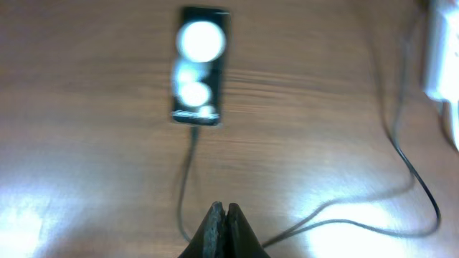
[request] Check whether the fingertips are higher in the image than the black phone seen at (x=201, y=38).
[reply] no
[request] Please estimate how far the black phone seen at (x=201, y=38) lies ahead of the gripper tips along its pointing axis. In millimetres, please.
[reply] ~289 mm
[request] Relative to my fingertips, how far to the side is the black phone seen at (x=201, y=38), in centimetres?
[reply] 3.9 cm left
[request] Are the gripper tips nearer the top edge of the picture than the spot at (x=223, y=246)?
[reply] yes
